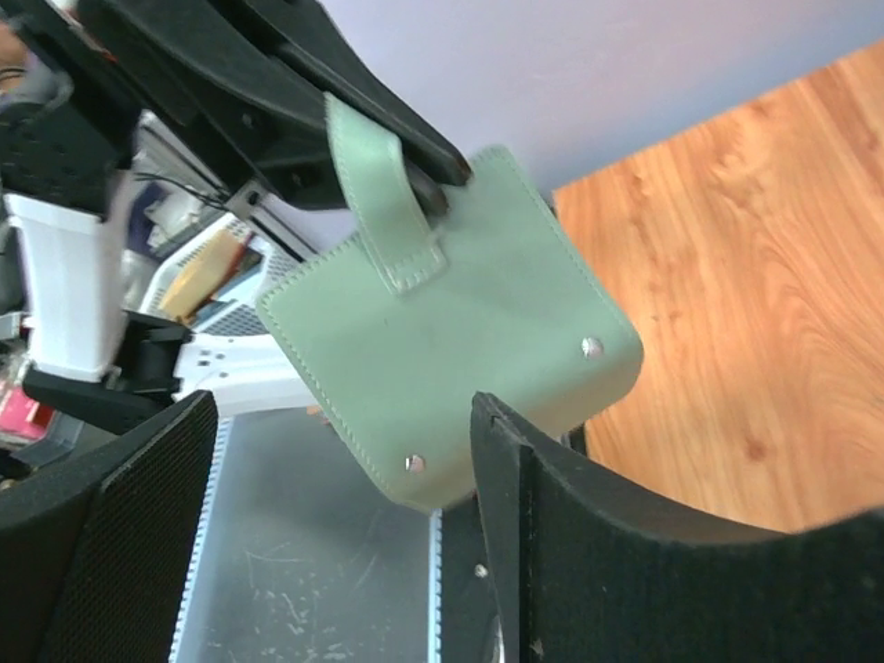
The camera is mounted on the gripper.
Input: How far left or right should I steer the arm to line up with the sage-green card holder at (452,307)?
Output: Right 3.5 centimetres
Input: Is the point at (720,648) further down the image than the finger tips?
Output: Yep
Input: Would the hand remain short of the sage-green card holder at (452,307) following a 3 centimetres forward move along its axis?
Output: Yep
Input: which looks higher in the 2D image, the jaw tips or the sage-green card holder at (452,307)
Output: The sage-green card holder at (452,307)
